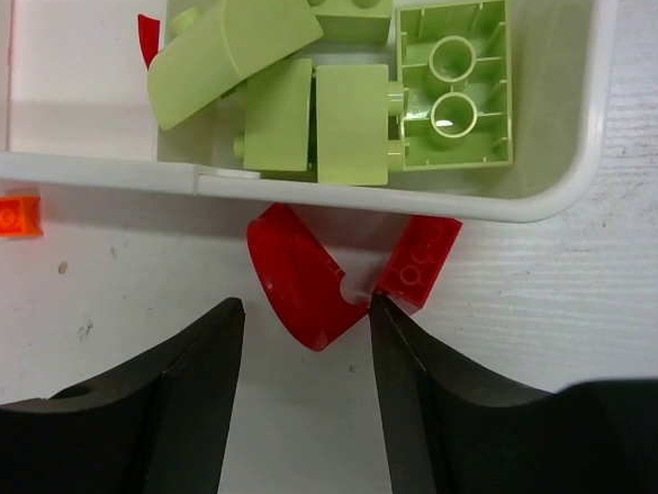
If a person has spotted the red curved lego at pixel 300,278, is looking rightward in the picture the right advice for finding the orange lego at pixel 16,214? No
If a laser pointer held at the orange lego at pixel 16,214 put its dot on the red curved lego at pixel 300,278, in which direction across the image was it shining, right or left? Right
